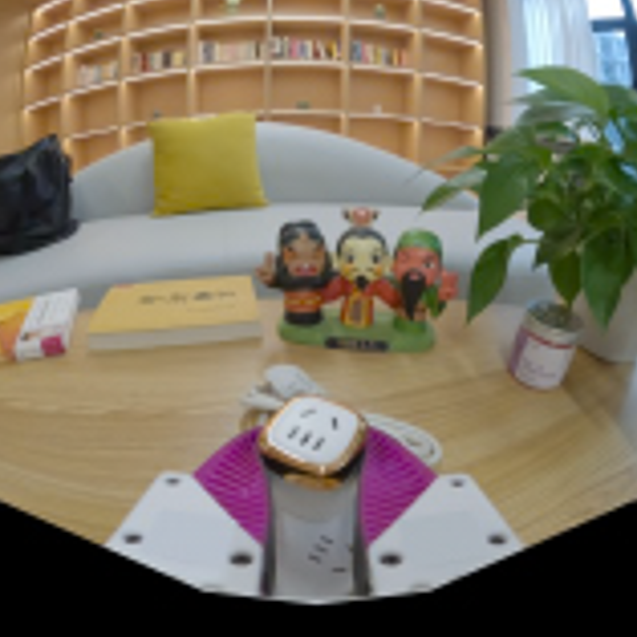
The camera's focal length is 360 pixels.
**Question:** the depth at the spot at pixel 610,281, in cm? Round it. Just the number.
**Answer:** 23

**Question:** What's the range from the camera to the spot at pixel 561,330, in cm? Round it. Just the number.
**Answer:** 28

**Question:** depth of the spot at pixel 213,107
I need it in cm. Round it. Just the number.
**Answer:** 223

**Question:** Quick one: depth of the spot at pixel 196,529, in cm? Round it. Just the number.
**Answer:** 8

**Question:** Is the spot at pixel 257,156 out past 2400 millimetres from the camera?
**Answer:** no

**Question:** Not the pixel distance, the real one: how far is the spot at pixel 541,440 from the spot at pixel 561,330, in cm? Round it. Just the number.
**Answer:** 11

